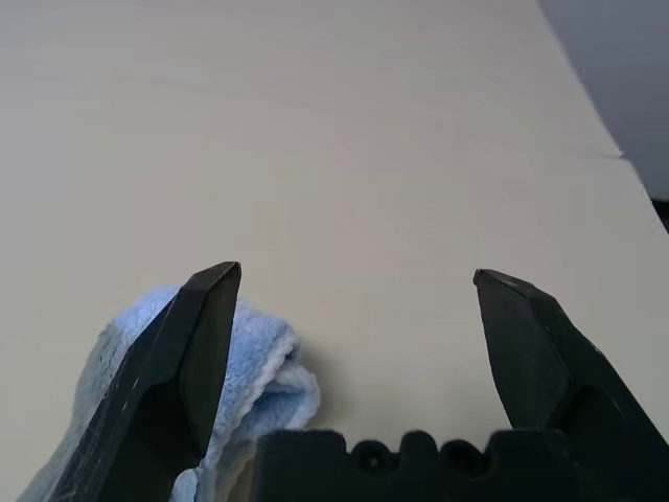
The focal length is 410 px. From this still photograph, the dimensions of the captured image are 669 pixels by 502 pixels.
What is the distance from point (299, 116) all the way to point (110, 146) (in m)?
0.18

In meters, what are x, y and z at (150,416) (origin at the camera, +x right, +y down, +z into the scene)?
(-0.031, 0.029, 0.071)

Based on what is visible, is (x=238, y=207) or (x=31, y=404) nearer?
(x=31, y=404)

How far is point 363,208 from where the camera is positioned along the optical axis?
12.21 inches

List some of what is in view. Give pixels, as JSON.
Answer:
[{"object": "rag", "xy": [252, 366]}]

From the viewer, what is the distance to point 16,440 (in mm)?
201

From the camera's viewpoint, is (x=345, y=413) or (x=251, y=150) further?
(x=251, y=150)

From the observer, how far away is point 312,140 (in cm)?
37.2

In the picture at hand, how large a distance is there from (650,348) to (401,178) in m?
0.20

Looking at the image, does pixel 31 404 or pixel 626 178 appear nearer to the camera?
pixel 31 404

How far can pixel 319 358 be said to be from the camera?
0.753 feet

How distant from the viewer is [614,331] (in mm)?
237

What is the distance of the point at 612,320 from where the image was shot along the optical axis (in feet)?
0.79

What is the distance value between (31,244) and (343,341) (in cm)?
23.3

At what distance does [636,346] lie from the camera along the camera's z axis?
0.23m

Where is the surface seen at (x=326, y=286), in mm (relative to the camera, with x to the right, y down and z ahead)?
(-1, 22, 263)

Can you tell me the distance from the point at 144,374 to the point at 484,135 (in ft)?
1.22

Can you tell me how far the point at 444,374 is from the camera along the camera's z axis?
0.22 metres
